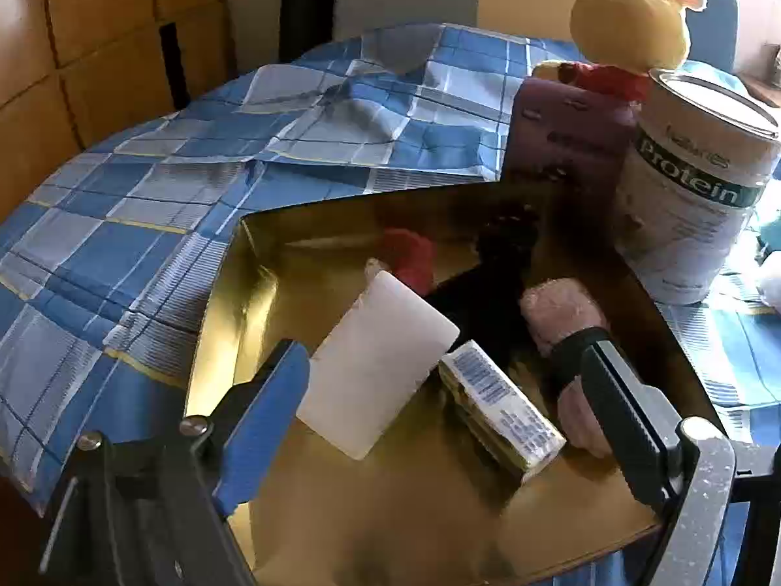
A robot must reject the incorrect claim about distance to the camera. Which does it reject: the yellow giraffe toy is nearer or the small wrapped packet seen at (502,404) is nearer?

the yellow giraffe toy is nearer

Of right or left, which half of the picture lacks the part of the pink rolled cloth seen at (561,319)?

left

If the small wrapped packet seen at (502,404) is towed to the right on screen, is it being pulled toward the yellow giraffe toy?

yes

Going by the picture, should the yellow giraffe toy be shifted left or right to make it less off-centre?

left

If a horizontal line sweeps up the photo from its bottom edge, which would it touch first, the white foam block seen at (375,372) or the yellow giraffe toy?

the white foam block

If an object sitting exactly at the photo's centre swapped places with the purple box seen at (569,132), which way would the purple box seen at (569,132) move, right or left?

left

